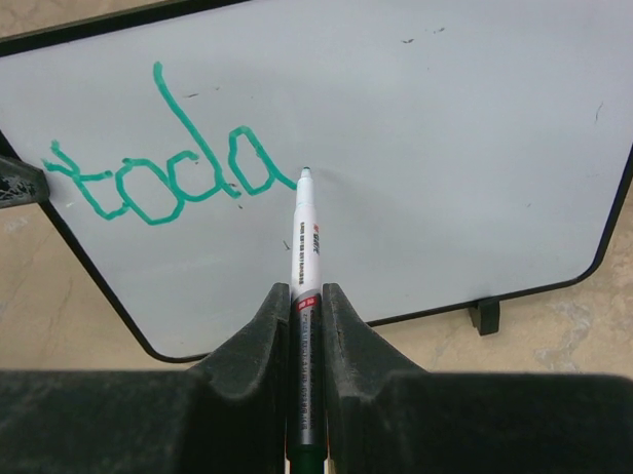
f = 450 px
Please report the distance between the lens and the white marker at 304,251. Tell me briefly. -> I'd say 15.7 centimeters.
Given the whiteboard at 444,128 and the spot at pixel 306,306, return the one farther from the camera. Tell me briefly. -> Farther: the whiteboard at 444,128
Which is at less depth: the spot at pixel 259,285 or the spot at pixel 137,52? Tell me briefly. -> the spot at pixel 137,52
